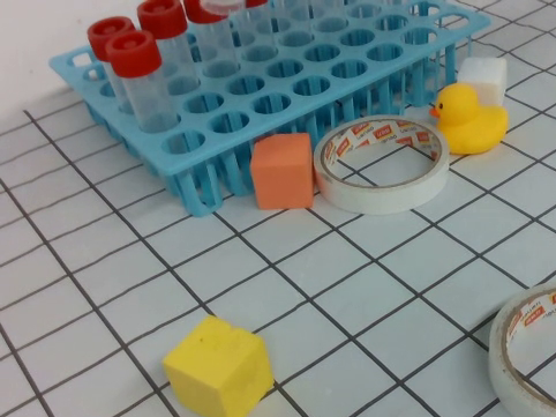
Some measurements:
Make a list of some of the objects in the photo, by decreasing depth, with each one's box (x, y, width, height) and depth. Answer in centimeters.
blue test tube rack: [50, 0, 440, 216], 51.9 cm
white cube: [458, 57, 48, 49], 51.0 cm
white tape roll: [314, 116, 136, 99], 49.4 cm
yellow rubber duck: [430, 83, 78, 72], 47.8 cm
red capped test tube: [185, 0, 54, 79], 47.7 cm
orange cube: [250, 133, 64, 77], 43.9 cm
red capped test tube: [137, 0, 61, 91], 43.8 cm
red capped test tube: [88, 16, 47, 96], 43.7 cm
red capped test tube: [106, 31, 73, 102], 40.5 cm

